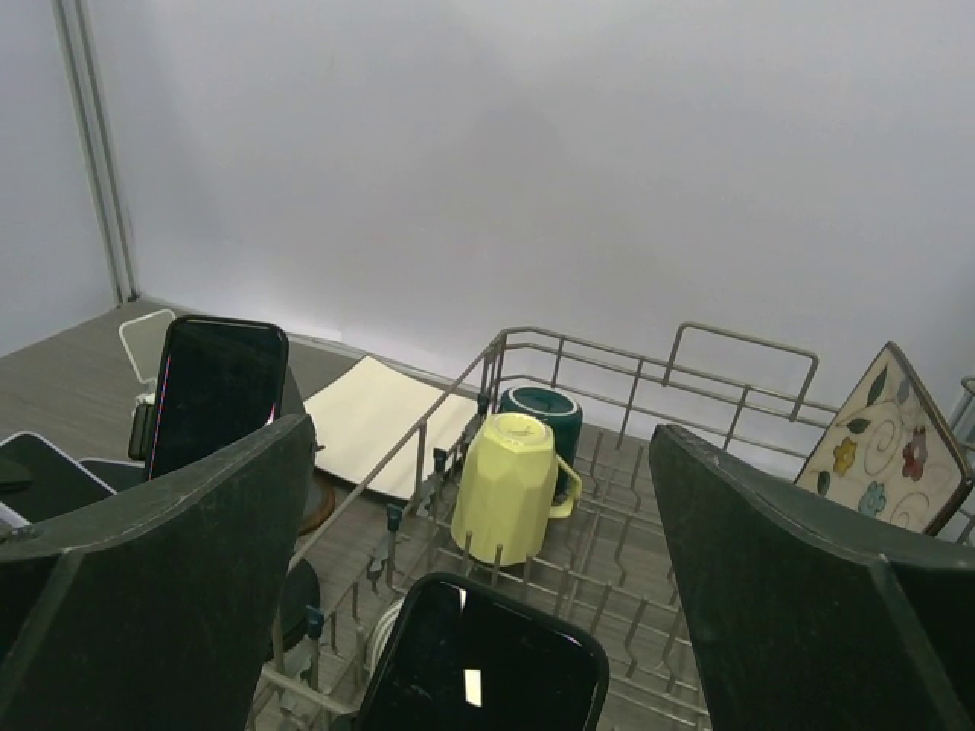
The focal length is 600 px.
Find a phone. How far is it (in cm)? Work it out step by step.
Location: (476, 661)
Edges: (383, 651), (604, 651)
Span in pixels = 604 − 383 = 221 px
Physical span ≈ 7.6 cm
Depth = focal length × physical span ÷ span in pixels = 600 × 7.6 ÷ 221 = 20.6 cm
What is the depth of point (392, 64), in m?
0.697
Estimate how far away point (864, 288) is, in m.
0.646
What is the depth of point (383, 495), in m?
0.620
